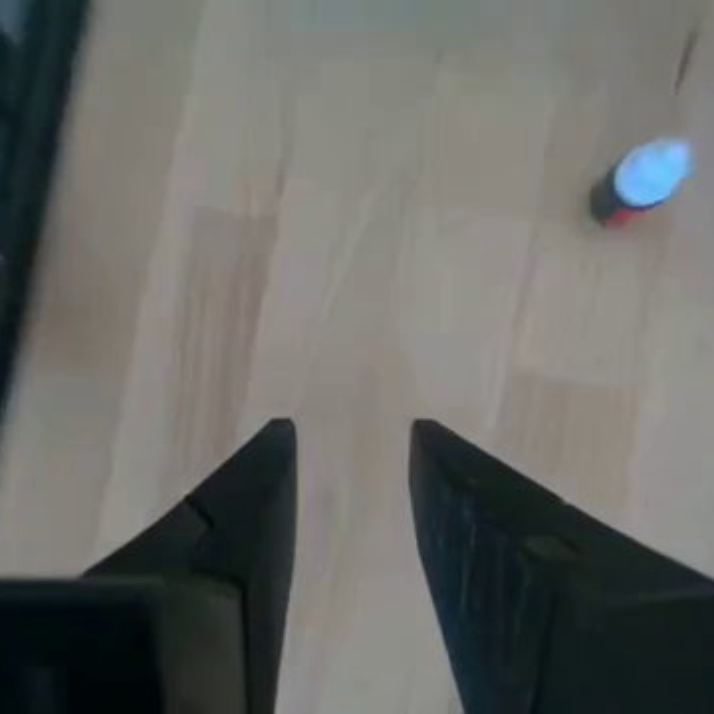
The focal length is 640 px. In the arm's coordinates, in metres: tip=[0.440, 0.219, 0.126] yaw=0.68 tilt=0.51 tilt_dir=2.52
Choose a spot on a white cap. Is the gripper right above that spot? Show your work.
White cap: pixel (653, 169)
Where the gripper would land: (366, 447)
Gap right in the image ≈ 0.092 m
Gap up in the image ≈ 0.087 m
Image right, in the arm's axes = (cos(yaw), sin(yaw)) = (cos(0.68), sin(0.68)) = (0.778, 0.629)
Image up, in the arm's axes = (-sin(yaw), cos(yaw)) = (-0.629, 0.778)
Move = gap right × image right + gap up × image up = 0.092 × (0.778, 0.629) + 0.087 × (-0.629, 0.778) = (0.017, 0.126) m
New position = tip + move = (0.440, 0.219) + (0.017, 0.126) = (0.457, 0.345) m
Length of the move = √(0.017² + 0.126²) = 0.127 m
Lined up (within 0.02 m)? 0.127 ≥ 0.02, so no
